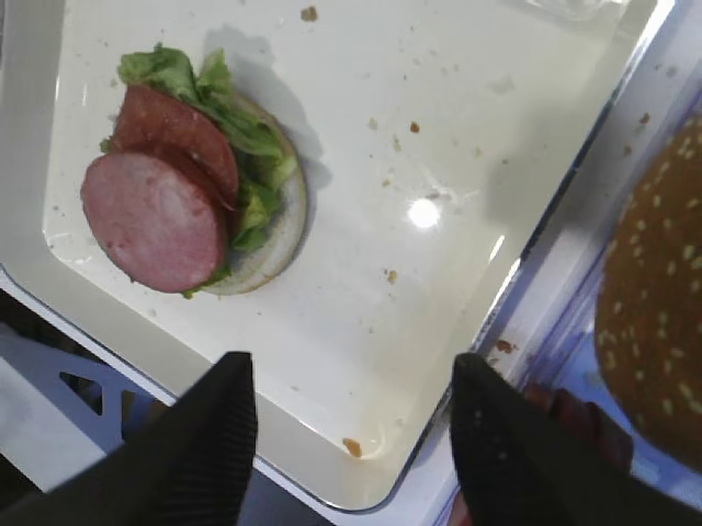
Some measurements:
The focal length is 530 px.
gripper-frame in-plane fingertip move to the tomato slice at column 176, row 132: 0.065m to the left / 0.040m up.
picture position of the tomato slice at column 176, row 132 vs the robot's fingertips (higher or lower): Higher.
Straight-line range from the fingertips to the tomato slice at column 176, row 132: 0.129m.
